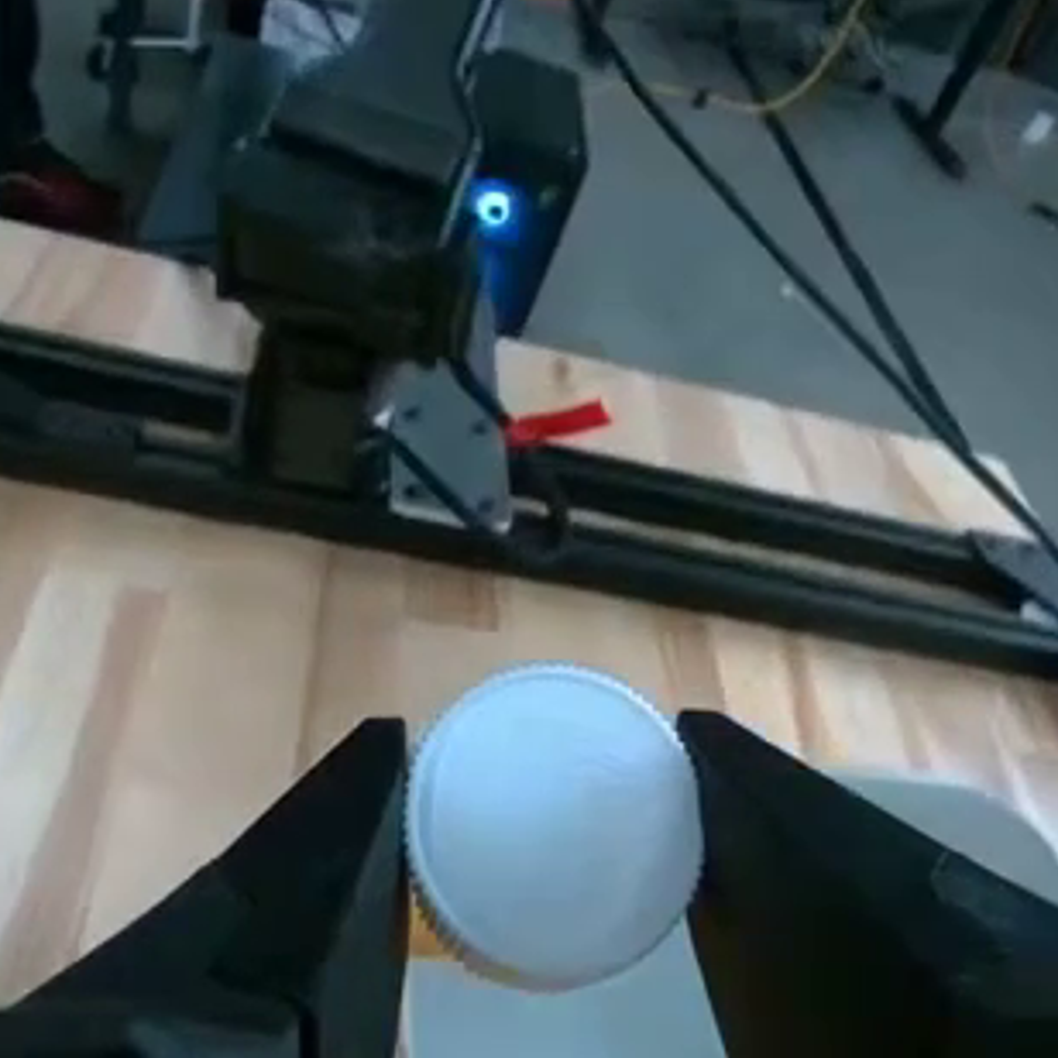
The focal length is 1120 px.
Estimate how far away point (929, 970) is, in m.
0.061
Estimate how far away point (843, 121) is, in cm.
409.4
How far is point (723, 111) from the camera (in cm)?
375.8
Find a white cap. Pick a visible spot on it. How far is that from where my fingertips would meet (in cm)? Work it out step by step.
Where the fingertips would meet: at (562, 775), depth ≈ 10.9 cm
White cap: at (551, 815), depth ≈ 9.6 cm
Forward = object depth - fingertip depth = 9.6 - 10.9 = -1.3 cm
Right of the fingertips ≈ -0.2 cm
Down from the fingertips ≈ 0.1 cm
Total distance = √(forward² + right² + down²) = √((-1.3)² + (-0.2)² + 0.1²) = 1.3 cm
